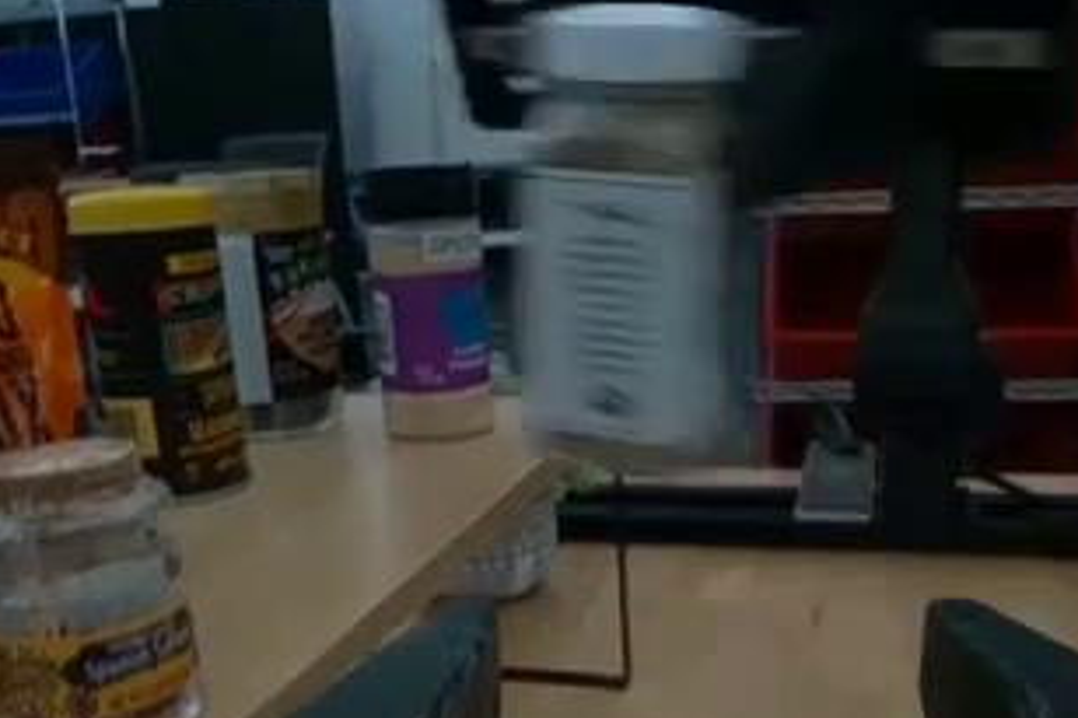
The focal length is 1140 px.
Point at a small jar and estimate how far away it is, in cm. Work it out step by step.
Pixel: (642, 61)
Edge pixels: (615, 467), (639, 5)
Size in pixels = sqrt((639 - 615)^2 + (467 - 5)^2) = 463 px
Actual size: about 10.4 cm
Distance = focal length * actual size / size in pixels = 1140 * 10.4 / 463 = 25.6 cm
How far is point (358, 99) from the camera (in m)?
5.049
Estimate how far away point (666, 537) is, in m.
0.752
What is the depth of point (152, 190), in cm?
37.8
